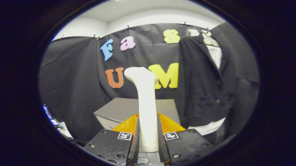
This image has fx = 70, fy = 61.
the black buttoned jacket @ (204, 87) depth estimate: 11.6 inches
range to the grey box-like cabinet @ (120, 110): 17.0 inches
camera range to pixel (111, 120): 12.6 inches
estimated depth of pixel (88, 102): 26.5 inches
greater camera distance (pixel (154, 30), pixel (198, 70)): pixel (154, 30)
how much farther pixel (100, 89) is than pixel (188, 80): 22.0 inches
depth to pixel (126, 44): 29.1 inches
